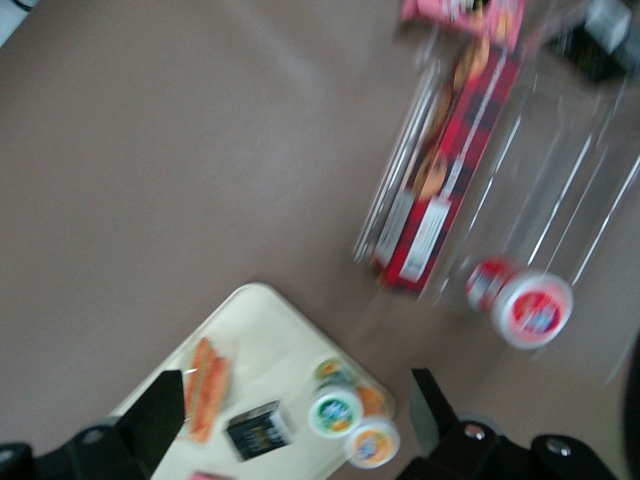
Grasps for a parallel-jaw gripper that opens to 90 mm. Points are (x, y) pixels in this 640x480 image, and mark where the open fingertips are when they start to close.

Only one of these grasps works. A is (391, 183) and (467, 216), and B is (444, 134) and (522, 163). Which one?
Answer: A

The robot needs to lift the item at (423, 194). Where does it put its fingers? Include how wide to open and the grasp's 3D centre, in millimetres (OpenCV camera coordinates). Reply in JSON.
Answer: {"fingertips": [[405, 163], [471, 195]], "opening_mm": 73, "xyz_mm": [112, -60, 376]}

